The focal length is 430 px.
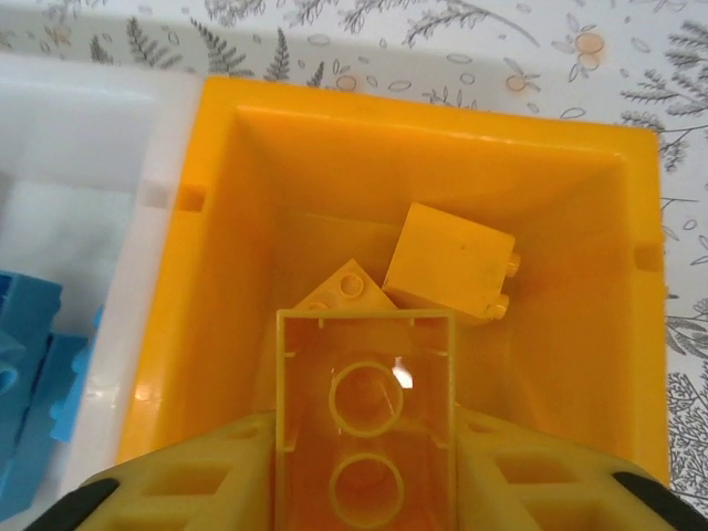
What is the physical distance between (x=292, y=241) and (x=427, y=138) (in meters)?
0.082

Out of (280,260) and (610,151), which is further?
(280,260)

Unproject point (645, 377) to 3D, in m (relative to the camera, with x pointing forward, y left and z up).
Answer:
(0.098, -0.066, -0.026)

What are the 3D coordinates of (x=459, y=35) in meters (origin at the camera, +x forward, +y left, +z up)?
(0.206, -0.049, 0.110)

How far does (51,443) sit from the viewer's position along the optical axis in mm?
155

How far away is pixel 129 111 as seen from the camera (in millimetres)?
117

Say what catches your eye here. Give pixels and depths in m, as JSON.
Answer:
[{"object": "yellow brick", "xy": [365, 420], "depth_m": 0.074}, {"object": "open orange-yellow bin", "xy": [221, 277], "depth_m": 0.116}]

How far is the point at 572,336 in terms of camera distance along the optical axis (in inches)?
4.87

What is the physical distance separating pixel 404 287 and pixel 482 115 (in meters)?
0.060

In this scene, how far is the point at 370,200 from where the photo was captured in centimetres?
15.8

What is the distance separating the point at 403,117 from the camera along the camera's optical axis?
4.40 inches

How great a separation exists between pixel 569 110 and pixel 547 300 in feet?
0.351

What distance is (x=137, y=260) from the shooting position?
0.103 metres

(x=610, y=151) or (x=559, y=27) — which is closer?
(x=610, y=151)

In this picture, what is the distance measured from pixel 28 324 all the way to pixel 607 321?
0.171m

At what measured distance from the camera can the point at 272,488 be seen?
75 millimetres

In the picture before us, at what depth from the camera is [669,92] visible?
0.200 m
